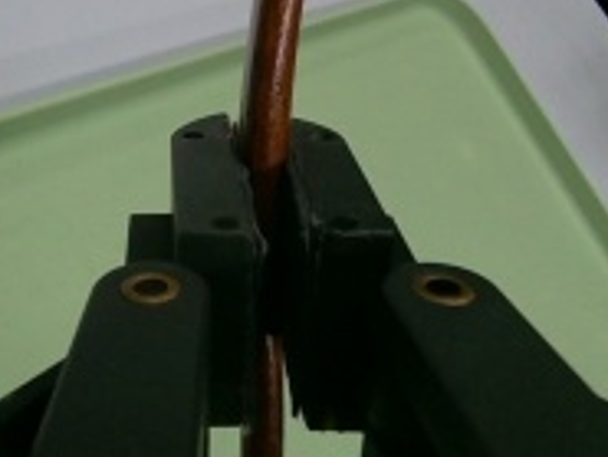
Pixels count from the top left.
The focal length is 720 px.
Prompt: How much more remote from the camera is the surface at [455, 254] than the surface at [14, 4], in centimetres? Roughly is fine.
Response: 10 centimetres

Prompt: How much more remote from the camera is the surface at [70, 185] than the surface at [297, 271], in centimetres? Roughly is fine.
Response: 12 centimetres

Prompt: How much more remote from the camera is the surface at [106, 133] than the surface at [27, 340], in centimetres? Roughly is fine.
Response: 4 centimetres

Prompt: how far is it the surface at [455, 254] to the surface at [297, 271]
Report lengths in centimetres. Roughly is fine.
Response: 24 centimetres

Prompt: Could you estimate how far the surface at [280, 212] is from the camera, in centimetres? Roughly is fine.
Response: 10 centimetres

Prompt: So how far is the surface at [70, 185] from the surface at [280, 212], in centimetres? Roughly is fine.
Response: 13 centimetres

